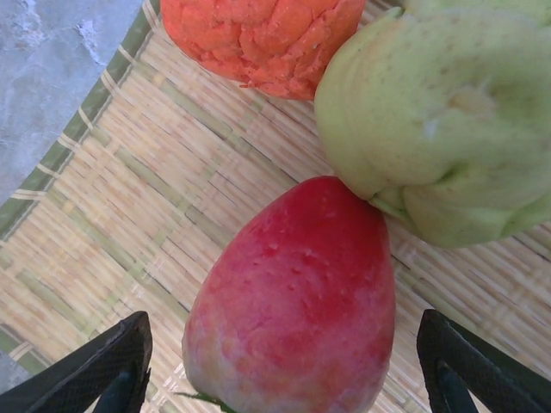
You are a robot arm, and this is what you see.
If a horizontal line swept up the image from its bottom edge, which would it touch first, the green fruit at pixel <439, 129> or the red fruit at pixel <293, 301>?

the red fruit

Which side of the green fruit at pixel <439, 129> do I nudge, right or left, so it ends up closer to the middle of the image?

right

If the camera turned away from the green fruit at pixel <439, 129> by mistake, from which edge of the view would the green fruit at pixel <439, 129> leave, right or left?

right

